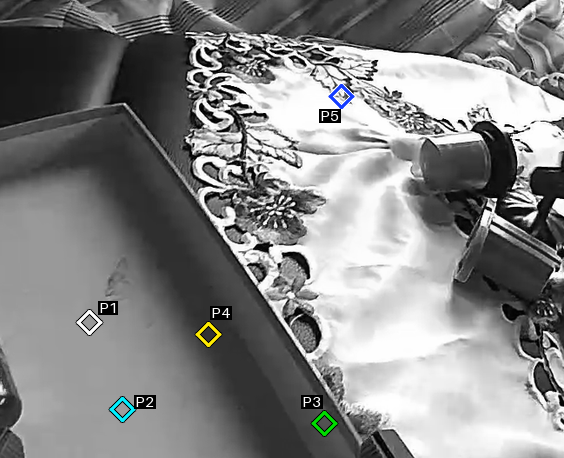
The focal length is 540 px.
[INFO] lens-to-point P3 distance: 19.8 centimeters
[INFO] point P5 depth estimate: 46.0 centimeters
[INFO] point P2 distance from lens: 20.3 centimeters
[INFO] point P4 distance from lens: 24.0 centimeters
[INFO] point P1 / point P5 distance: 31.4 centimeters
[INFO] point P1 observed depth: 23.0 centimeters
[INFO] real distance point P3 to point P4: 7.2 centimeters
